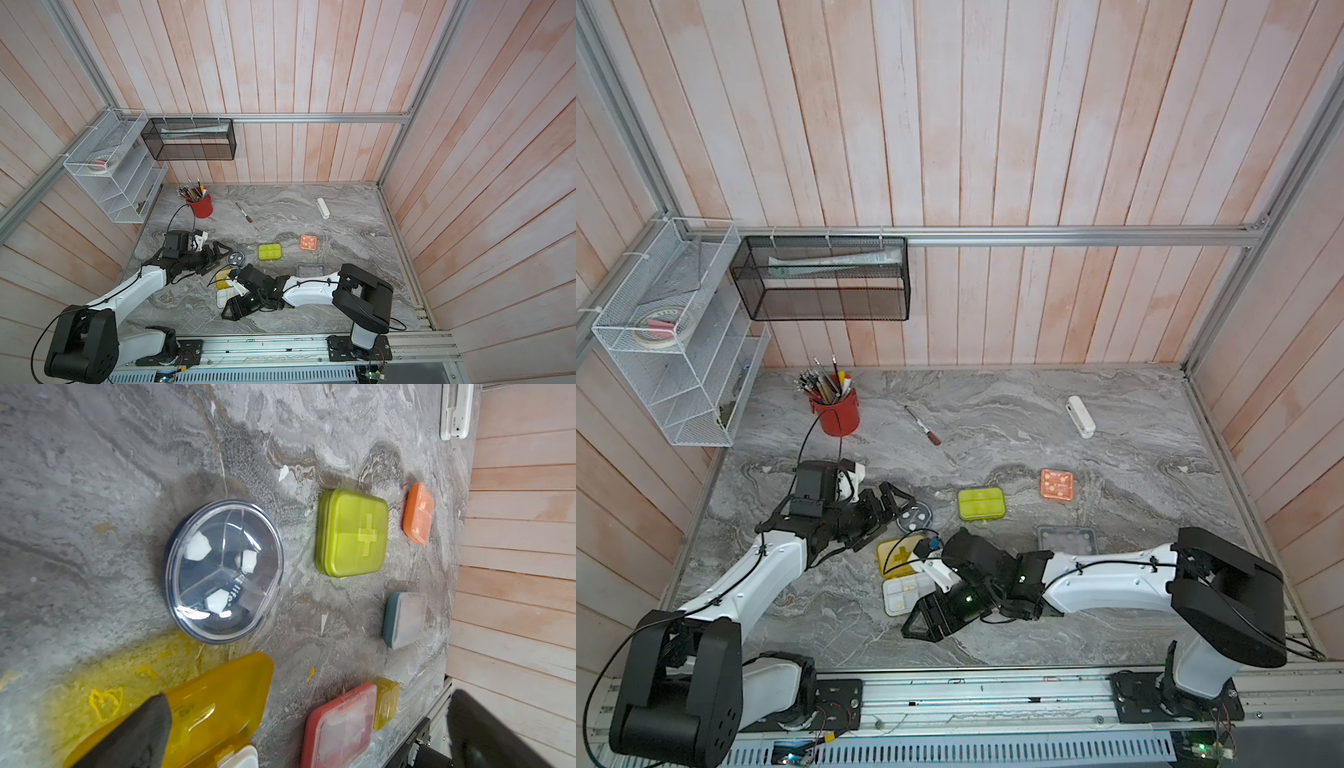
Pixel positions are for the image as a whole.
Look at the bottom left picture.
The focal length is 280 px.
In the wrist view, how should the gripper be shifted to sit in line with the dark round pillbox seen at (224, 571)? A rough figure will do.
Left: 0.05 m, then up: 0.00 m.
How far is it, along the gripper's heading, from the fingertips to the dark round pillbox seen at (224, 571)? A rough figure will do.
0.07 m.
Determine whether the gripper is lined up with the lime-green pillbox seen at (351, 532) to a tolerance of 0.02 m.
No.
